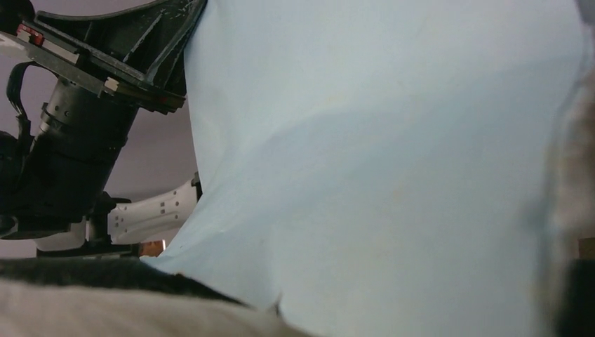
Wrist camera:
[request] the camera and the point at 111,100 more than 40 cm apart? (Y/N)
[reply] N
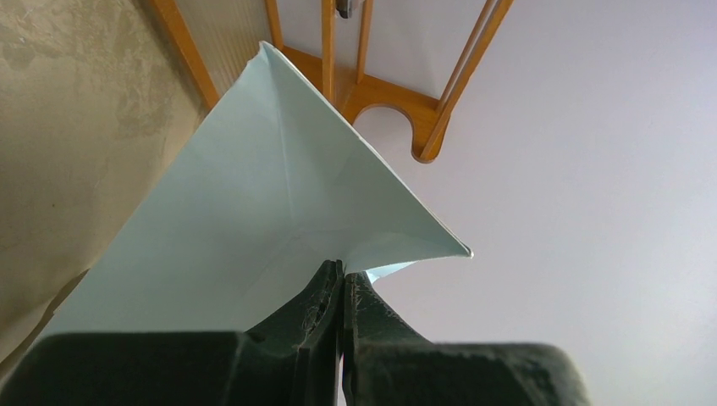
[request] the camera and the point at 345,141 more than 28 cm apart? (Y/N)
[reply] N
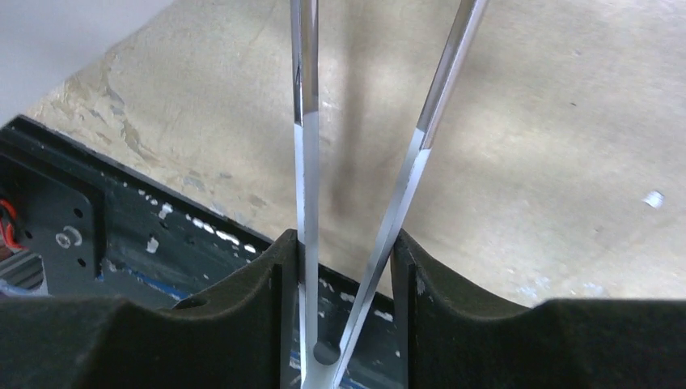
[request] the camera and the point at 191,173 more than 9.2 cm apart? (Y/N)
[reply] Y
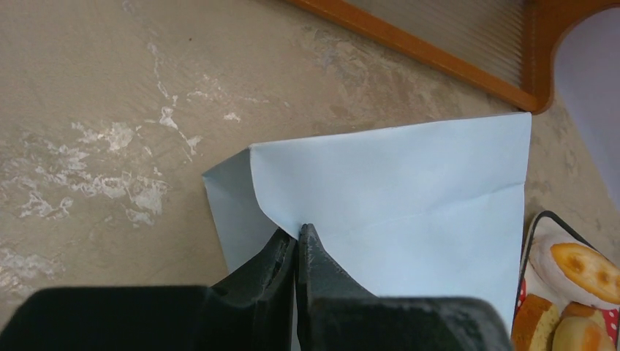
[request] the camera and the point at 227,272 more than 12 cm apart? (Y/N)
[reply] Y
